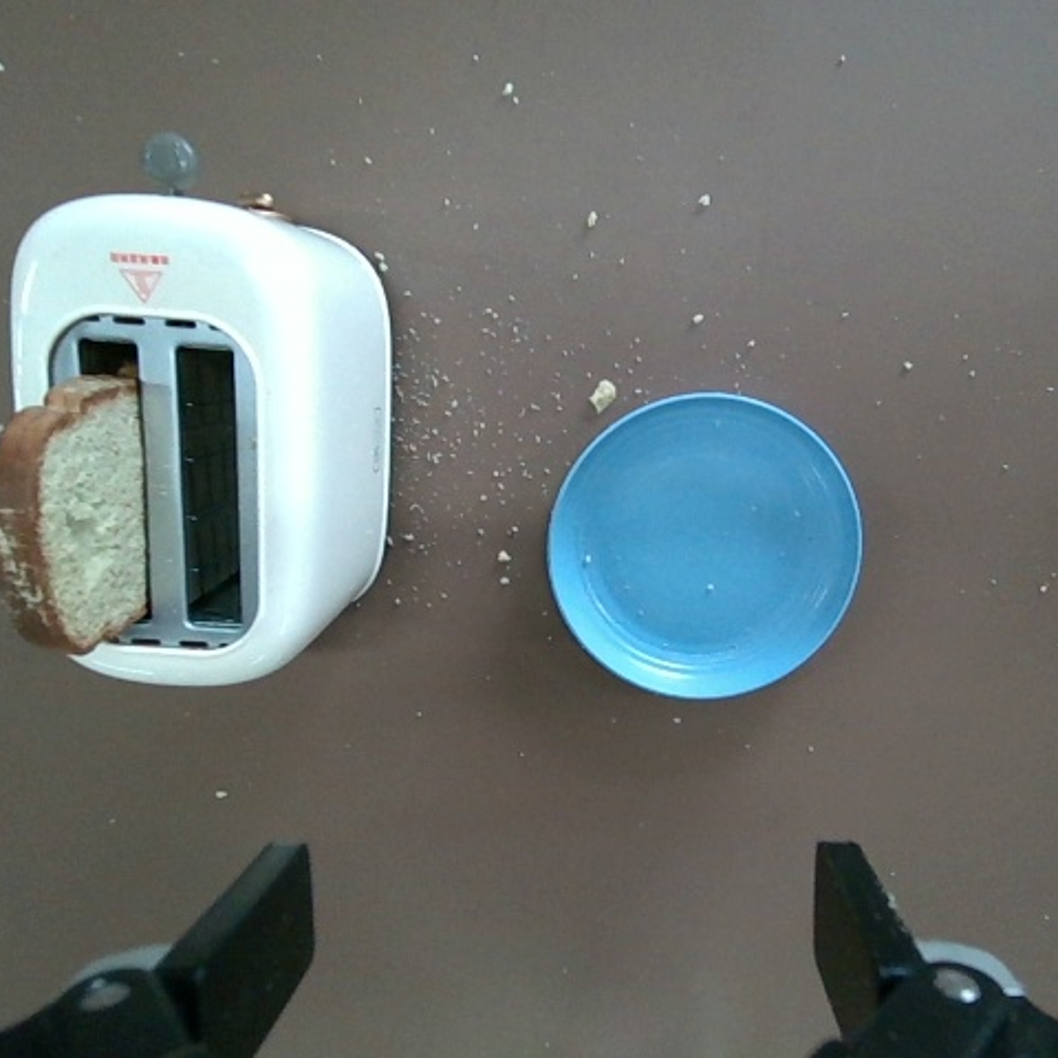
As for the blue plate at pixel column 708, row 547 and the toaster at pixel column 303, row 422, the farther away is the blue plate.
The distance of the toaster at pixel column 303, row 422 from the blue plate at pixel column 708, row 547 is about 0.271 meters.
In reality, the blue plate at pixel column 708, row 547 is 0.199 meters wide.
